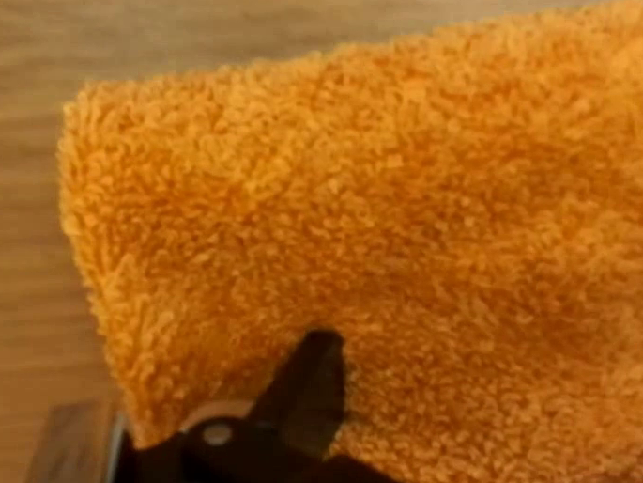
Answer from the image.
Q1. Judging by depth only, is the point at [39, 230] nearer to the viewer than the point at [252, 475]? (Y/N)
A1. N

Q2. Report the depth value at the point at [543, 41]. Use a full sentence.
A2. From where the picture was taken, the point at [543, 41] is about 5.7 inches away.

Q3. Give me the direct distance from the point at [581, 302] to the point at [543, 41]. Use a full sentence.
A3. From the point at [581, 302] to the point at [543, 41] it is 2.3 inches.

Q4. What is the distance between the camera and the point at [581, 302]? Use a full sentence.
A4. The point at [581, 302] is at a depth of 6.0 inches.

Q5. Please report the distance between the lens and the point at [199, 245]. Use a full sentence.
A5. By my estimate, the point at [199, 245] is 6.1 inches from the camera.

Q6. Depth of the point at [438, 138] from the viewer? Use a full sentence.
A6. The scene depth at the point at [438, 138] is 5.7 inches.

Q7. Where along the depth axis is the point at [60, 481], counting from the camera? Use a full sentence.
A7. Along the camera's viewing axis, the point at [60, 481] is 4.0 inches out.

